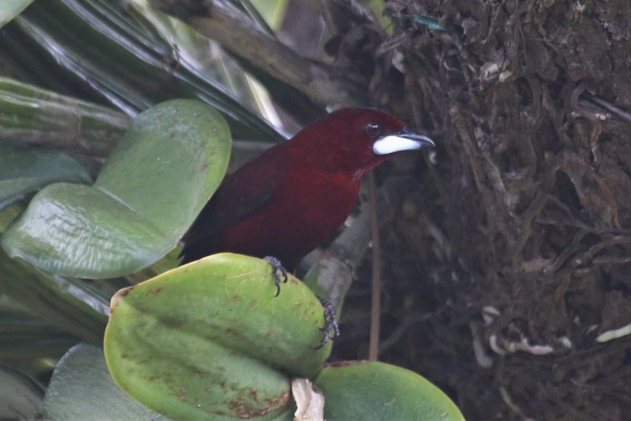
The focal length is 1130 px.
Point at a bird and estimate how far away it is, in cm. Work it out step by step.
Location: (297, 187)
Edges: (182, 263), (401, 121)
Size in pixels = √((401 - 182)² + (263 - 121)²) = 261 px
Physical size ≈ 9.3 cm
Distance = focal length × physical size / size in pixels = 1130 × 9.3 / 261 = 40.3 cm
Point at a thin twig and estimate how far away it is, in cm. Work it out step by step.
Location: (375, 273)
Edges: (372, 173), (375, 360)
Size in pixels = √((375 - 372)² + (360 - 173)²) = 187 px
Physical size ≈ 6.2 cm
Distance = focal length × physical size / size in pixels = 1130 × 6.2 / 187 = 37.5 cm
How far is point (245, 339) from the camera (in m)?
0.300
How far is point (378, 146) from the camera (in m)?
0.409
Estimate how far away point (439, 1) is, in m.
0.353
